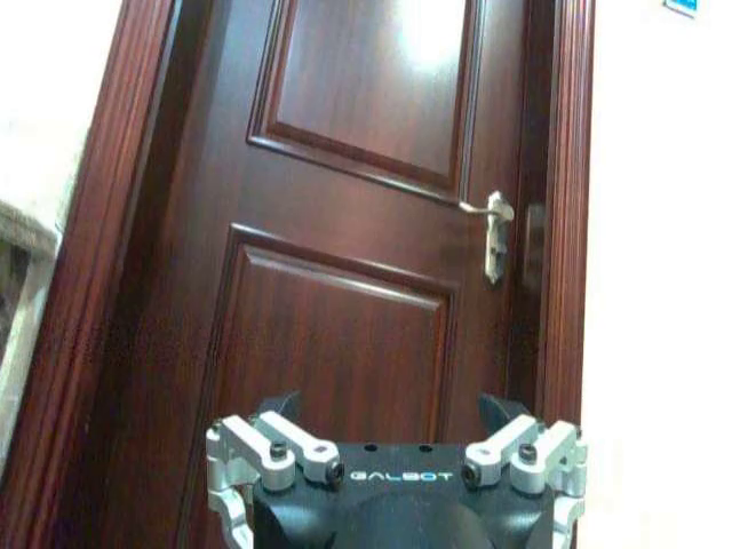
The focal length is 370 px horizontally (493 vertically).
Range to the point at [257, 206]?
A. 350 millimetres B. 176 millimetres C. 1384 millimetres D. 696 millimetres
D
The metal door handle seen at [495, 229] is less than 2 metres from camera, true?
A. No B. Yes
B
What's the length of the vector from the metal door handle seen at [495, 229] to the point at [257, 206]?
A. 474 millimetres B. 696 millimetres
A
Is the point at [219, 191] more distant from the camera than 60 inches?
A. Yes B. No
B
